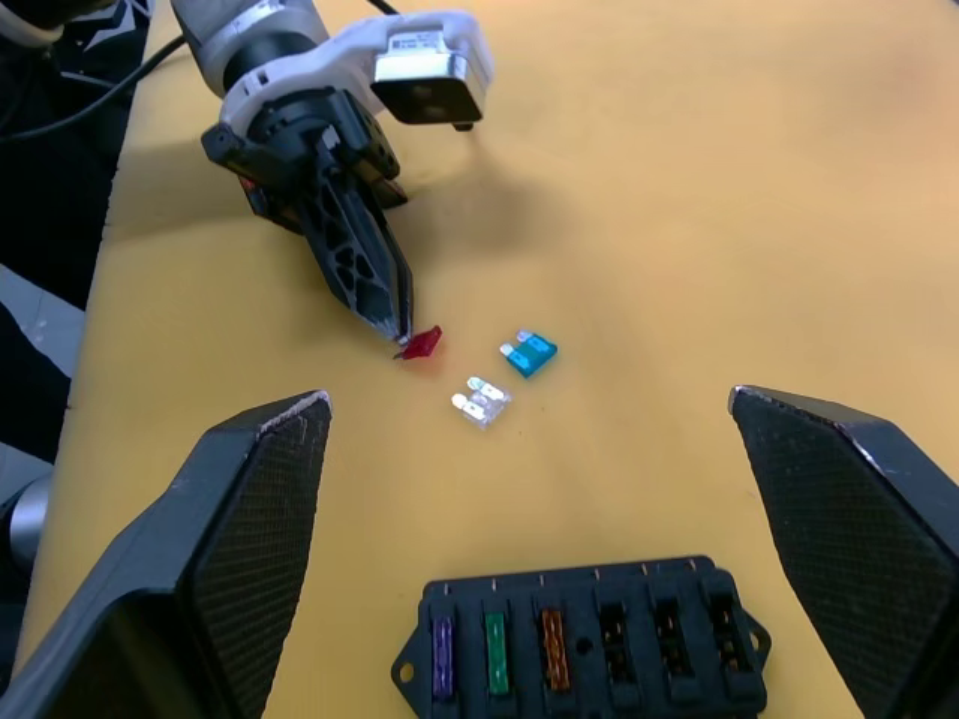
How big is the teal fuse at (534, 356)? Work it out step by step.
Real size ~ 1.5 cm
Edge pixels: (517, 340), (544, 365)
Apparent size = sqrt((544 - 517)**2 + (365 - 340)**2) = 37 px
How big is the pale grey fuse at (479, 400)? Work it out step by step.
Real size ~ 1.6 cm
Edge pixels: (468, 415), (492, 385)
Apparent size = sqrt((492 - 468)**2 + (415 - 385)**2) = 38 px
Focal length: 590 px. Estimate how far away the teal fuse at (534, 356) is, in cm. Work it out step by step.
Distance from the camera = focal length * real size / apparent size = 590 * 1.5 / 37 = 23.9 cm
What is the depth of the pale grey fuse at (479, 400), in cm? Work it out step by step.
Distance from the camera = focal length * real size / apparent size = 590 * 1.6 / 38 = 24.8 cm
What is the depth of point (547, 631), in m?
0.15
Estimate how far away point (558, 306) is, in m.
0.26
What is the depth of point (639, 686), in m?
0.15
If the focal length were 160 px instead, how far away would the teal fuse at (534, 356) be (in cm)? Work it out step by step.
Distance from the camera = focal length * real size / apparent size = 160 * 1.5 / 37 = 6.5 cm
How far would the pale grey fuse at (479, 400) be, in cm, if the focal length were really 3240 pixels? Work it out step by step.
Distance from the camera = focal length * real size / apparent size = 3240 * 1.6 / 38 = 136.4 cm
